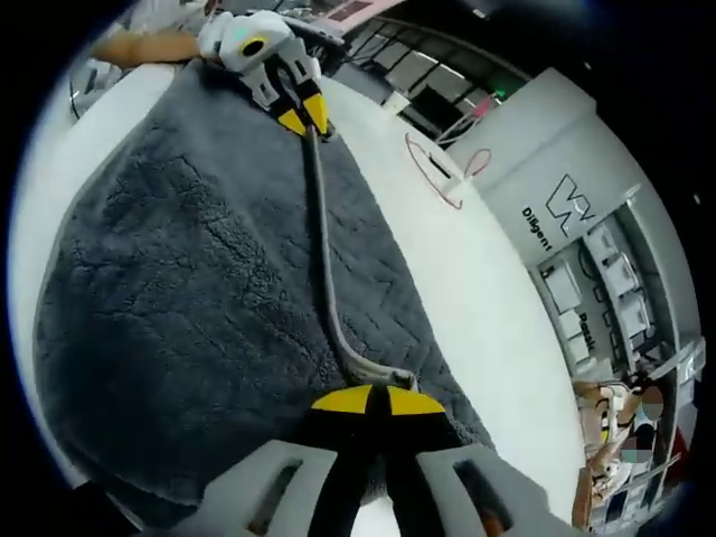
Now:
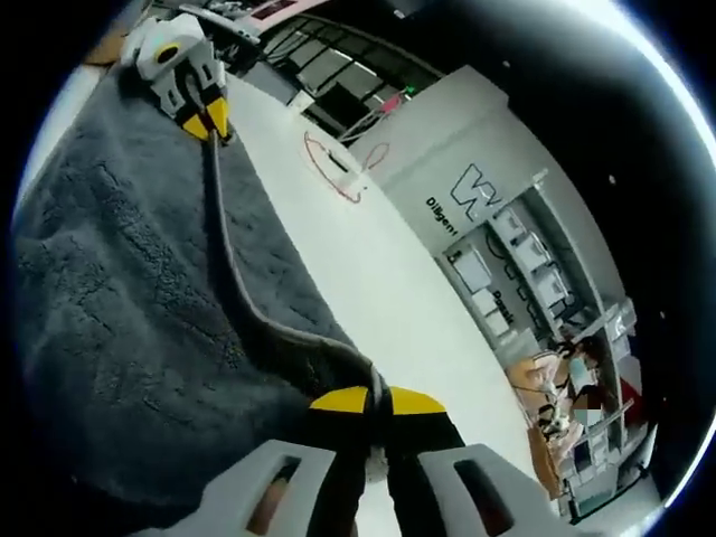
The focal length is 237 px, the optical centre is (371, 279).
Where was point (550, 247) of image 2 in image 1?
[639, 271]
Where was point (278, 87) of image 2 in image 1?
[369, 88]
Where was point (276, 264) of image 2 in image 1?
[383, 272]
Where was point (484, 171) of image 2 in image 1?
[579, 183]
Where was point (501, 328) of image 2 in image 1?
[582, 354]
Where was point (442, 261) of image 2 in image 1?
[535, 275]
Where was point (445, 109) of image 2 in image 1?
[537, 114]
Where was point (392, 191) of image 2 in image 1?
[491, 199]
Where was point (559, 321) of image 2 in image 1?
[637, 354]
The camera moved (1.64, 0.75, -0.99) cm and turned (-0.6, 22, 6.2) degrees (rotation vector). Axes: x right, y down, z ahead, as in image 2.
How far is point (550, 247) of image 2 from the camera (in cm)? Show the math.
In image 1: (639, 271)
Lens distortion: too large to triangulate
Depth by eye ≈ 202.6 cm
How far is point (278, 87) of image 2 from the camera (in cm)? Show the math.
In image 1: (369, 88)
Lens distortion: too large to triangulate
Depth by eye ≈ 155.7 cm
